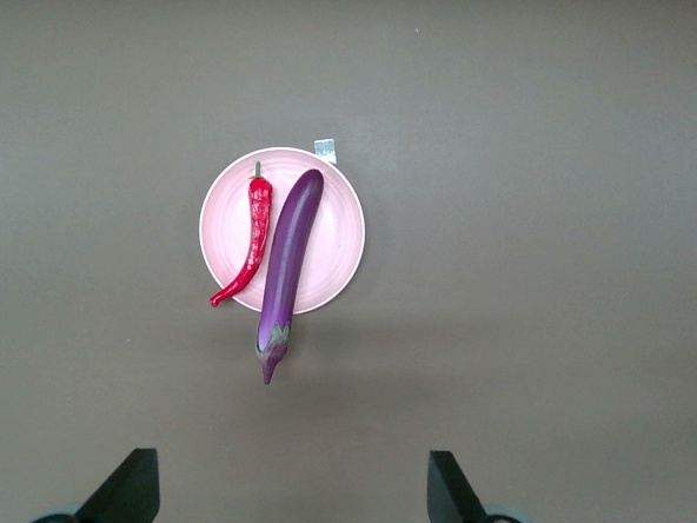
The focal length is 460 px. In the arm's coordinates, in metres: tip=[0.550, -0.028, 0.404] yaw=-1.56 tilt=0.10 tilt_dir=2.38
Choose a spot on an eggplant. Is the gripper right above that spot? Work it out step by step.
Eggplant: at (298, 214)
Where the gripper would land: (337, 289)
Offset right in the image ~ -0.042 m
Offset up in the image ~ 0.088 m
Image right, in the arm's axes = (cos(yaw), sin(yaw)) = (cos(-1.56), sin(-1.56)) = (0.011, -1.000)
Image up, in the arm's axes = (-sin(yaw), cos(yaw)) = (1.000, 0.011)
Move = offset right * image right + offset up * image up = -0.042 * (0.011, -1.000) + 0.088 * (1.000, 0.011) = (0.088, 0.043) m
New position = tip + move = (0.550, -0.028) + (0.088, 0.043) = (0.638, 0.015) m
Distance to move = sqrt(0.088**2 + 0.043**2) = 0.098 m
Lined up (within 0.02 m)? 0.098 >= 0.02, so no
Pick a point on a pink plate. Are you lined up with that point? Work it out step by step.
Pink plate: at (337, 236)
Where the gripper would land: (337, 289)
Offset right in the image ~ 0.001 m
Offset up in the image ~ 0.062 m
Image right, in the arm's axes = (cos(yaw), sin(yaw)) = (cos(-1.56), sin(-1.56)) = (0.011, -1.000)
Image up, in the arm's axes = (-sin(yaw), cos(yaw)) = (1.000, 0.011)
Move = offset right * image right + offset up * image up = 0.001 * (0.011, -1.000) + 0.062 * (1.000, 0.011) = (0.062, 0.000) m
New position = tip + move = (0.550, -0.028) + (0.062, 0.000) = (0.612, -0.028) m
Distance to move = sqrt(0.062**2 + 0.000**2) = 0.062 m
Lined up (within 0.02 m)? 0.062 >= 0.02, so no
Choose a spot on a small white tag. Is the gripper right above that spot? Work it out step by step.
Small white tag: at (324, 146)
Where the gripper would land: (337, 289)
Offset right in the image ~ -0.014 m
Offset up in the image ~ 0.169 m
Image right, in the arm's axes = (cos(yaw), sin(yaw)) = (cos(-1.56), sin(-1.56)) = (0.011, -1.000)
Image up, in the arm's axes = (-sin(yaw), cos(yaw)) = (1.000, 0.011)
Move = offset right * image right + offset up * image up = -0.014 * (0.011, -1.000) + 0.169 * (1.000, 0.011) = (0.169, 0.016) m
New position = tip + move = (0.550, -0.028) + (0.169, 0.016) = (0.719, -0.012) m
Distance to move = sqrt(0.169**2 + 0.016**2) = 0.170 m
Lined up (within 0.02 m)? 0.170 >= 0.02, so no
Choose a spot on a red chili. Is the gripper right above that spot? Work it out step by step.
Red chili: at (261, 189)
Where the gripper would land: (337, 289)
Offset right in the image ~ -0.087 m
Offset up in the image ~ 0.120 m
Image right, in the arm's axes = (cos(yaw), sin(yaw)) = (cos(-1.56), sin(-1.56)) = (0.011, -1.000)
Image up, in the arm's axes = (-sin(yaw), cos(yaw)) = (1.000, 0.011)
Move = offset right * image right + offset up * image up = -0.087 * (0.011, -1.000) + 0.120 * (1.000, 0.011) = (0.119, 0.088) m
New position = tip + move = (0.550, -0.028) + (0.119, 0.088) = (0.669, 0.060) m
Distance to move = sqrt(0.119**2 + 0.088**2) = 0.148 m
Lined up (within 0.02 m)? 0.148 >= 0.02, so no
